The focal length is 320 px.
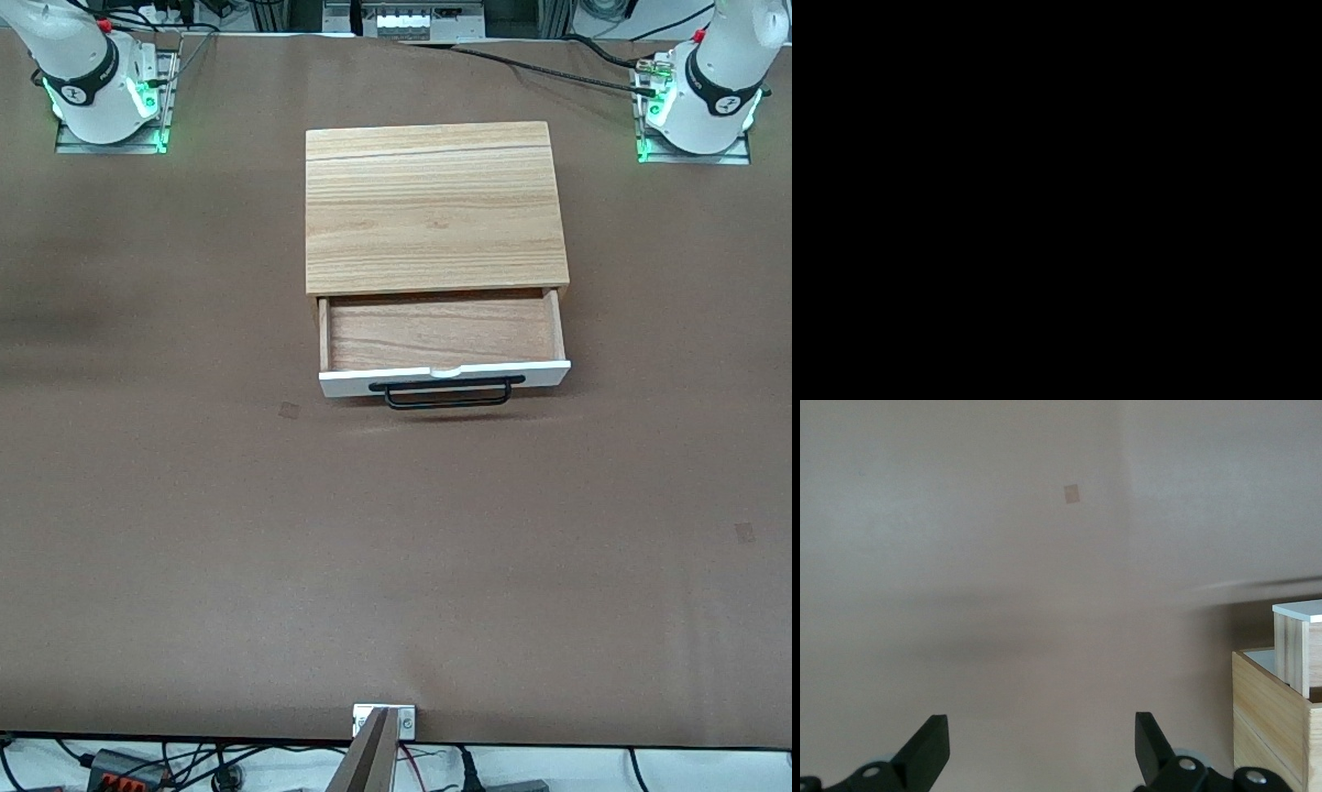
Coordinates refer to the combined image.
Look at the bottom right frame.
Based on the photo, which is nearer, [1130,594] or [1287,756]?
[1287,756]

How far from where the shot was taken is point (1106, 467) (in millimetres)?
533

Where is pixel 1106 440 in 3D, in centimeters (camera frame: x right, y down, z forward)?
(7.1, -26.5, 52.5)

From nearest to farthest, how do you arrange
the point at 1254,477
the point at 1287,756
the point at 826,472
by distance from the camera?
the point at 1287,756, the point at 1254,477, the point at 826,472

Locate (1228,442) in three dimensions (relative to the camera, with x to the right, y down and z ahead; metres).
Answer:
(0.271, -0.258, 0.514)

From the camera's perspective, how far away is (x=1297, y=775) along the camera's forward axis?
41.8 centimetres

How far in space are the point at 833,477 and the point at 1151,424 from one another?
0.564 meters

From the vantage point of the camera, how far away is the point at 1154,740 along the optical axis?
12.2 centimetres

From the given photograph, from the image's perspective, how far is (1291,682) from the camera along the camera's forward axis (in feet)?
1.430

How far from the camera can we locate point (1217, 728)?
61.1cm

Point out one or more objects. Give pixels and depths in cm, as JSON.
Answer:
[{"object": "drawer", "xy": [1299, 645], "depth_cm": 41.0}]

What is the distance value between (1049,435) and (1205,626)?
434 millimetres

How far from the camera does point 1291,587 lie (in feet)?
1.813

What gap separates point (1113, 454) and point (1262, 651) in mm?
434

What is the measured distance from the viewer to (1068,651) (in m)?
0.599

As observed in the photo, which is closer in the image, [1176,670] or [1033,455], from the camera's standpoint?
[1033,455]

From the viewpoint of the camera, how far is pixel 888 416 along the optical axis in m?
0.536

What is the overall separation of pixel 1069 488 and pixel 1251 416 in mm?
312
